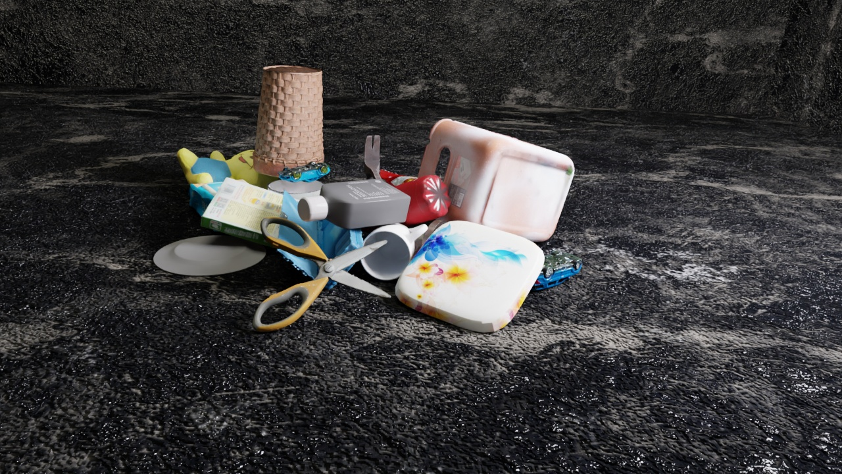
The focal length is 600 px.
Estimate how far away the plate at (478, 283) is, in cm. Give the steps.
Endpoints: (415, 254), (527, 295)
Real size ≈ 17.5 cm
Size in the image = √((527 − 415)² + (295 − 254)²) = 119 px
Distance from the camera = focal length × real size ÷ size in the image = 600 × 17.5 ÷ 119 = 88.2 cm
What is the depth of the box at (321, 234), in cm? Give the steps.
Endpoints: (281, 205), (362, 246)
Real size ≈ 14.7 cm
Size in the image = √((362 − 281)² + (246 − 205)²) = 91 px
Distance from the camera = focal length × real size ÷ size in the image = 600 × 14.7 ÷ 91 = 96.9 cm
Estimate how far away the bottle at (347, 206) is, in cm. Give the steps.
Endpoints: (297, 210), (410, 199)
Real size ≈ 17.4 cm
Size in the image = √((410 − 297)² + (210 − 199)²) = 114 px
Distance from the camera = focal length × real size ÷ size in the image = 600 × 17.4 ÷ 114 = 91.6 cm
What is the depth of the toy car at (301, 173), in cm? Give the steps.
Endpoints: (279, 178), (329, 167)
Real size ≈ 10.4 cm
Size in the image = √((329 − 279)² + (178 − 167)²) = 51 px
Distance from the camera = focal length × real size ÷ size in the image = 600 × 10.4 ÷ 51 = 122.4 cm
